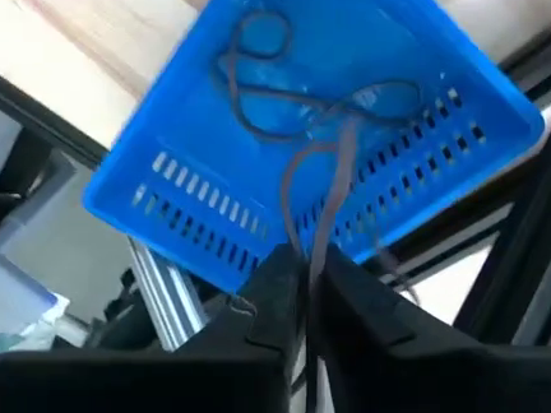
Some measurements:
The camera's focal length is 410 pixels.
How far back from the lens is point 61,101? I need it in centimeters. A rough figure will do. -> The camera sees point 61,101 at a depth of 24 centimeters.
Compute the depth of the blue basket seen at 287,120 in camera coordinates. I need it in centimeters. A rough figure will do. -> The depth of the blue basket seen at 287,120 is 21 centimeters.
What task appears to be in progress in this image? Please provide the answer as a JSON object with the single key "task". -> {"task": "moving a cord-like item into or out of a basket"}
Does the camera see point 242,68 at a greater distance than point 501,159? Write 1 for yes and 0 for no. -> 1
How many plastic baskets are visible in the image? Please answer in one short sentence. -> There is one plastic basket visible.
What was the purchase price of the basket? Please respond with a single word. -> Unknown
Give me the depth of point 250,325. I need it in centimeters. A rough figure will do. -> The camera is separated from point 250,325 by 6 centimeters.
